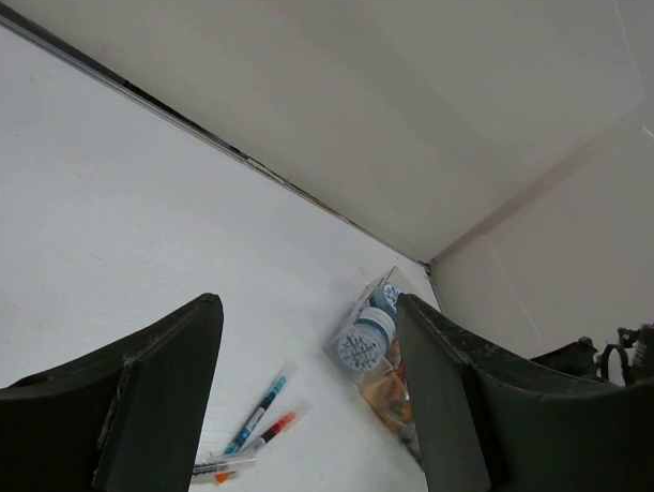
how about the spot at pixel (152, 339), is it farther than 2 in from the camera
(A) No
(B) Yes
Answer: (B) Yes
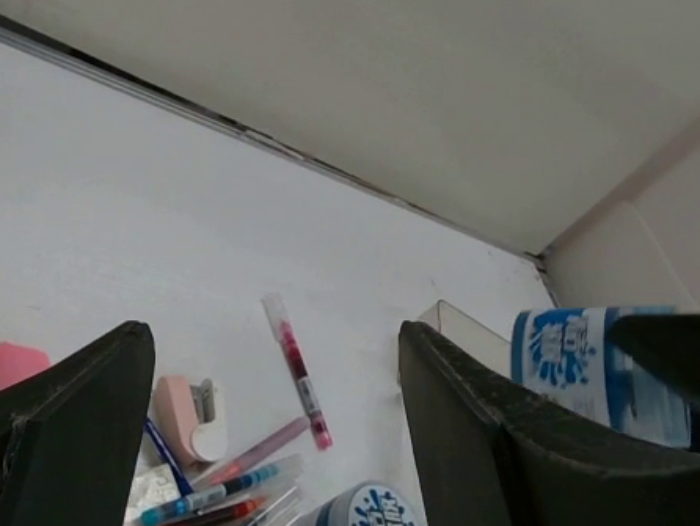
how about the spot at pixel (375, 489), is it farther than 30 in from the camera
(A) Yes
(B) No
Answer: (B) No
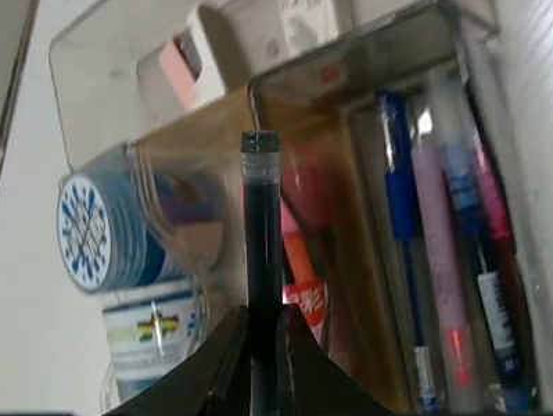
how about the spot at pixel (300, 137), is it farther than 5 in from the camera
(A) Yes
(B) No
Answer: (A) Yes
